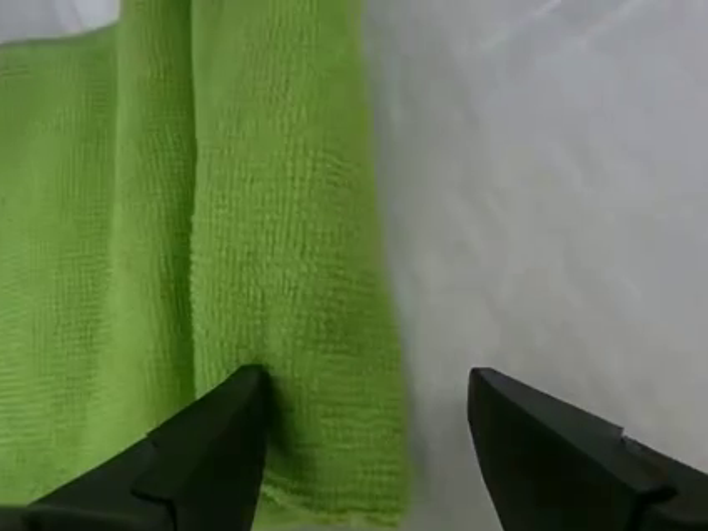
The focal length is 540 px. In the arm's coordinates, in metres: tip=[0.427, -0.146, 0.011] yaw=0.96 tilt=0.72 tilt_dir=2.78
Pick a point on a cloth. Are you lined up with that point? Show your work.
Cloth: at (84, 227)
Going straight down, the gripper lands at: (375, 400)
Gap right in the picture ~ -0.076 m
Gap up in the picture ~ 0.049 m
Picture right, in the arm's axes = (cos(yaw), sin(yaw)) = (cos(0.96), sin(0.96)) = (0.574, 0.819)
Picture up, in the arm's axes = (-sin(yaw), cos(yaw)) = (-0.819, 0.574)
Move = gap right * picture right + gap up * picture up = -0.076 * (0.574, 0.819) + 0.049 * (-0.819, 0.574) = (-0.084, -0.034) m
New position = tip + move = (0.427, -0.146) + (-0.084, -0.034) = (0.343, -0.180) m
Distance to move = sqrt((-0.084)**2 + (-0.034)**2) = 0.091 m
Lined up (within 0.02 m)? 0.091 >= 0.02, so no
